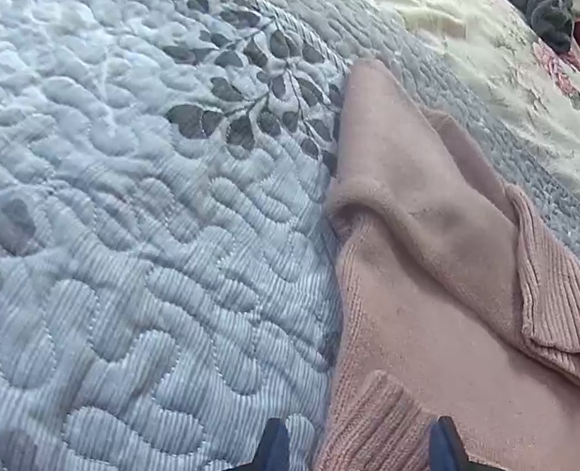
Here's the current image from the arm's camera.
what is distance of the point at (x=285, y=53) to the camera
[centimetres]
Estimated at 31.7 centimetres.
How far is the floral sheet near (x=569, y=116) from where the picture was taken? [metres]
It's roughly 0.724 metres from the lens.
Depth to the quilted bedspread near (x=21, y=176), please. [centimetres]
I'd say 16.5 centimetres.
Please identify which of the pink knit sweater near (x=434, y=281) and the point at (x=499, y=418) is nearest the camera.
That's the point at (x=499, y=418).
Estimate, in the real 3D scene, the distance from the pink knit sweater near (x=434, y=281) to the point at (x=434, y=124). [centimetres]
It comes to 16.6 centimetres.
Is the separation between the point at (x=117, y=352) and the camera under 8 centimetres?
no
